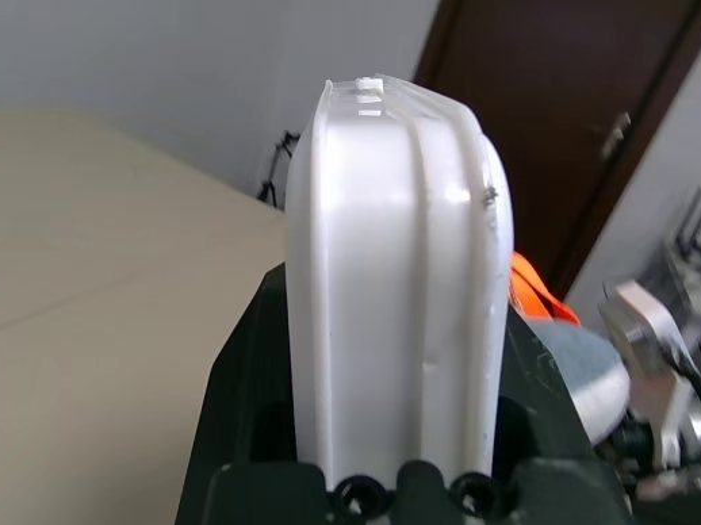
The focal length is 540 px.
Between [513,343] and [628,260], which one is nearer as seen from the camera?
[513,343]

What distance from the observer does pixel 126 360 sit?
46.9 centimetres

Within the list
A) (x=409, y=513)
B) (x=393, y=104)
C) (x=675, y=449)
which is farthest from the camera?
(x=675, y=449)

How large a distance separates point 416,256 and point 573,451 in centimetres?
3.4

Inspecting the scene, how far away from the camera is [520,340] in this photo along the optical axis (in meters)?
0.090

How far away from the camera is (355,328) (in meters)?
0.073

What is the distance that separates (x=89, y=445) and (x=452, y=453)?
0.376 m

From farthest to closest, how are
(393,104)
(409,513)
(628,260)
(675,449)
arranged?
(628,260) > (675,449) > (393,104) > (409,513)

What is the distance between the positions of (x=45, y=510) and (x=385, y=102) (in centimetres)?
35.4

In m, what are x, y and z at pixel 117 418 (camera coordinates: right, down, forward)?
(-0.181, 0.121, 0.408)

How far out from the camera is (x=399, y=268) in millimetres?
72

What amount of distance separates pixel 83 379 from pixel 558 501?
44.0 cm

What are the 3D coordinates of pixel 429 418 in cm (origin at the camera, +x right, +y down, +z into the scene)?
(1.1, 2.2, 7.6)

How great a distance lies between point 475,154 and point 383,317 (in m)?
0.026

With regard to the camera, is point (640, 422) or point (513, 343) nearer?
point (513, 343)

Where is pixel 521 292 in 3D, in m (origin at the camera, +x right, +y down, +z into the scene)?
(0.102, 0.018, 0.320)

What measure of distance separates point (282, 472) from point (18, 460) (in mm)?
363

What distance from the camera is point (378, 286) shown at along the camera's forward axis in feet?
0.236

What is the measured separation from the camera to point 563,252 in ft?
7.128

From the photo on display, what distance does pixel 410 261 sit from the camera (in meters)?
0.071

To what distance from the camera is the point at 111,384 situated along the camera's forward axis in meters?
0.436

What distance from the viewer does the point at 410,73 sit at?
84.45 inches

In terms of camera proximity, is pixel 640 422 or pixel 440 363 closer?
pixel 440 363
